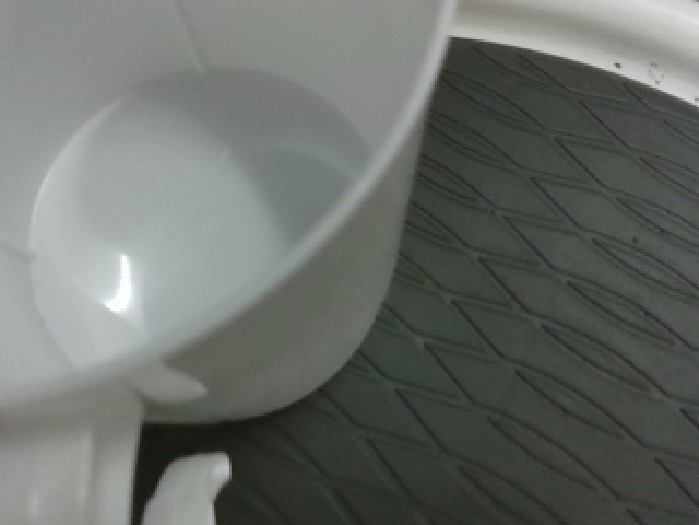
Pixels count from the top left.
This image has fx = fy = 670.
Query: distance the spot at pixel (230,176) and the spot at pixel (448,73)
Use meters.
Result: 0.053 m
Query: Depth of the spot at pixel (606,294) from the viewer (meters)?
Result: Its depth is about 0.126 m.
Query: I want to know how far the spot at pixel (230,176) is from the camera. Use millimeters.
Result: It's roughly 123 mm from the lens.
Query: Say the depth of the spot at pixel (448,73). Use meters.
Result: Close to 0.142 m.
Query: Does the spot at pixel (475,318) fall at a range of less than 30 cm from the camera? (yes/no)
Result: yes
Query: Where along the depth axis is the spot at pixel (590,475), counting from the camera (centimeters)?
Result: Close to 11.6 cm.
